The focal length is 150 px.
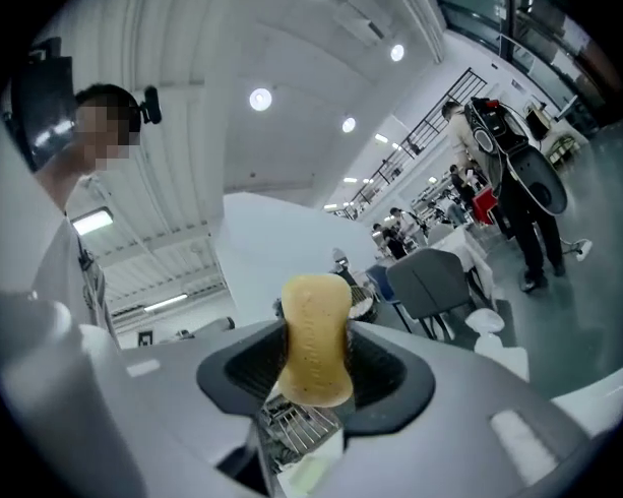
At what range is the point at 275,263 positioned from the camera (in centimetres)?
271.8

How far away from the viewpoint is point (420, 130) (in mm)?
3808

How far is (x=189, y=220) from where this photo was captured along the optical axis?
1.907 meters

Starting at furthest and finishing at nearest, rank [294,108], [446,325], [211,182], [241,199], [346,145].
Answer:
[346,145], [294,108], [241,199], [211,182], [446,325]

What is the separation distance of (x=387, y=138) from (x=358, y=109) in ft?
7.247

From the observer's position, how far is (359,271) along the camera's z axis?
3290 millimetres

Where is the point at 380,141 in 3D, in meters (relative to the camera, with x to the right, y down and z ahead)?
(3.222, -5.065, 5.930)

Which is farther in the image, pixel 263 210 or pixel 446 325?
pixel 263 210

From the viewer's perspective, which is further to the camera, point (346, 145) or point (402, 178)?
point (346, 145)

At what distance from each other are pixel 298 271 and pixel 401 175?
4848 mm

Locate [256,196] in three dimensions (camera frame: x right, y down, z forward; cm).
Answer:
(-131.4, -124.4, 344.8)

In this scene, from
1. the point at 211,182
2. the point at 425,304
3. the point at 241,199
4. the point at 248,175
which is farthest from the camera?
the point at 248,175

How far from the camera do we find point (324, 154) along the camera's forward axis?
20.050ft

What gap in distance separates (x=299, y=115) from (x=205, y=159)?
14.807 ft

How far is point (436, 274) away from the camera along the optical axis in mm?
653

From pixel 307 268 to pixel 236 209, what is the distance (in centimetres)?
189.9

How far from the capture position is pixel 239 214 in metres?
2.916

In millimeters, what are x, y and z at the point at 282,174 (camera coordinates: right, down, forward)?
(-1268, -3169, 6074)

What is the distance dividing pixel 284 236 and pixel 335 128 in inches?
199.83

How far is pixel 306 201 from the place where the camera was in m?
8.446

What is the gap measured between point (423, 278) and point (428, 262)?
0.330 feet

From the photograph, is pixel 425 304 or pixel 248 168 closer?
pixel 425 304

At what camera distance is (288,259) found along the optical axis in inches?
113.79
